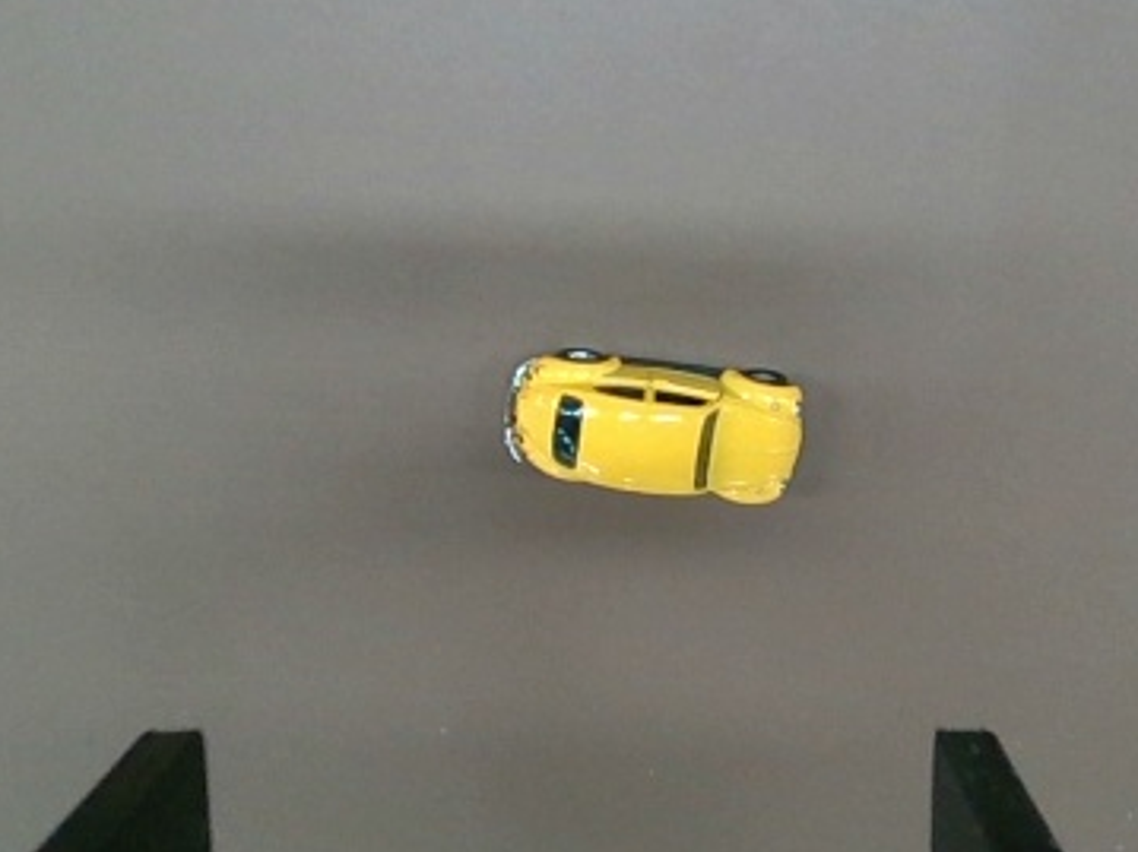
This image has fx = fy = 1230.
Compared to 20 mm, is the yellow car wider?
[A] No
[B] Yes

B

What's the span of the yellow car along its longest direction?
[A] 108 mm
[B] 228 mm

A

